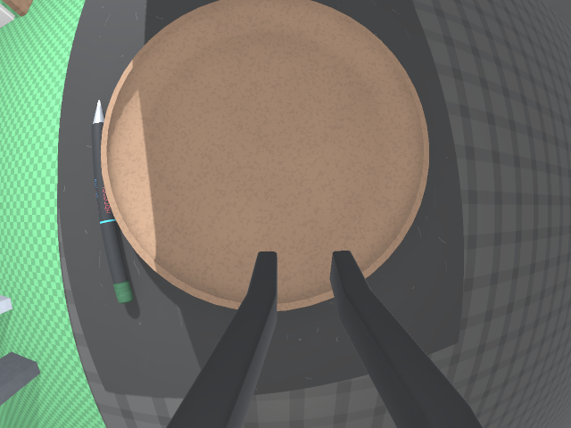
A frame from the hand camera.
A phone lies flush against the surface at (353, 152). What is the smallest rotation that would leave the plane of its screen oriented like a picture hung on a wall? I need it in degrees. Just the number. 90
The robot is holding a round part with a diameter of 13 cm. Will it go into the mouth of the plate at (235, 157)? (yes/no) Yes
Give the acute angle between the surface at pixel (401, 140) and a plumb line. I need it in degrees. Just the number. 62
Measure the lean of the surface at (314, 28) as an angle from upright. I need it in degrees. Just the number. 64
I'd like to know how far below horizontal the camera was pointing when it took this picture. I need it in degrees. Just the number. 84
